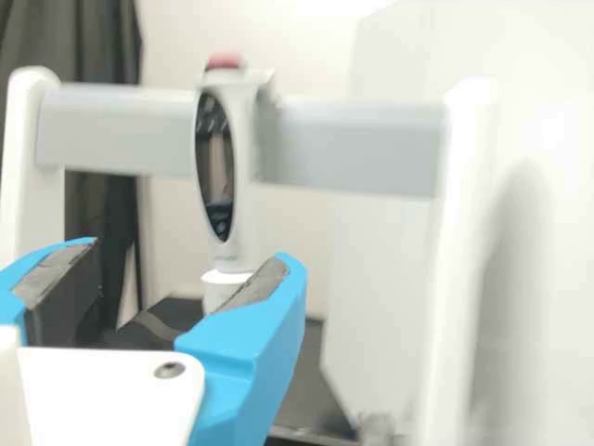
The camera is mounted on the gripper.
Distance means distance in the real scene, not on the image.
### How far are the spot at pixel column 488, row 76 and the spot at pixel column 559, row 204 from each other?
approx 9.4cm

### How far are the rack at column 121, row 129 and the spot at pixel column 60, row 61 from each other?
approx 90.9cm

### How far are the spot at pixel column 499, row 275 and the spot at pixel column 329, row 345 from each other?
approx 31.1cm

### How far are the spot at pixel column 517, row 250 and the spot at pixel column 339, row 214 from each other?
approx 26.9cm

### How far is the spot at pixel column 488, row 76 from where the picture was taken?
Approximately 25.5cm.

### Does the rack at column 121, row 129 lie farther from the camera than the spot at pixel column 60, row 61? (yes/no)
no

